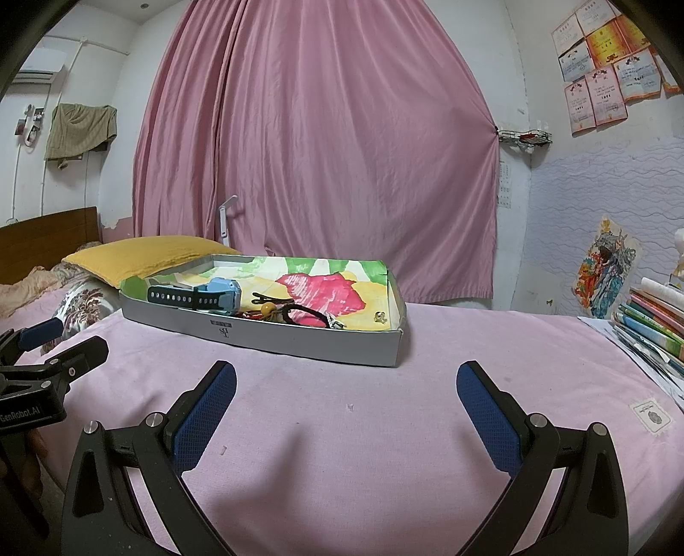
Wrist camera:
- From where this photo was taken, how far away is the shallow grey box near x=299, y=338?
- 21.9 cm
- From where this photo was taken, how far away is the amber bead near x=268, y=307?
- 27.4 cm
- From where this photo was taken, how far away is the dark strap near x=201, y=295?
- 23.3 cm
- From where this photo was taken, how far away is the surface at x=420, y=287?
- 139.5 cm
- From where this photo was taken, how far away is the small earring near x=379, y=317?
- 31.8 cm
